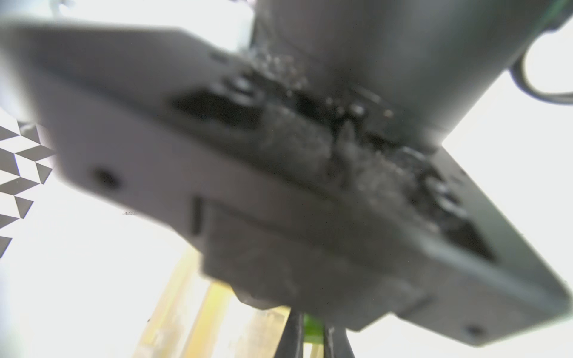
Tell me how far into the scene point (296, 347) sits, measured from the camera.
6.1 cm

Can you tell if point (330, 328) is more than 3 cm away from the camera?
Yes

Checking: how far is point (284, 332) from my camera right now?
6.7 cm

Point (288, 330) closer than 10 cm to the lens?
Yes

